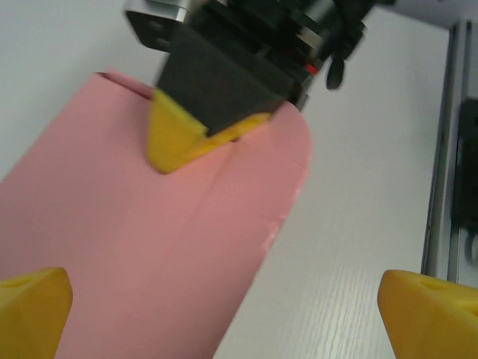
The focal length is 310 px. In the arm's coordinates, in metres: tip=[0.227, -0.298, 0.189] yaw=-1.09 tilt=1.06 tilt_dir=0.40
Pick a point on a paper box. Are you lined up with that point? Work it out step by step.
Paper box: pixel (157, 242)
Where the gripper would land if lowered vertically: (214, 315)
Offset right in the picture ≈ -0.029 m
Offset up in the picture ≈ 0.032 m
Picture right, in the arm's axes = (cos(yaw), sin(yaw)) = (cos(-1.09), sin(-1.09)) = (0.462, -0.887)
Picture up, in the arm's axes = (-sin(yaw), cos(yaw)) = (0.887, 0.462)
Move = offset right × picture right + offset up × picture up = -0.029 × (0.462, -0.887) + 0.032 × (0.887, 0.462) = (0.015, 0.041) m
Target = tip + move = (0.227, -0.298) + (0.015, 0.041) = (0.242, -0.257) m
Length of the move = √(0.015² + 0.041²) = 0.044 m
Lined up (within 0.02 m)? 0.044 ≥ 0.02, so no
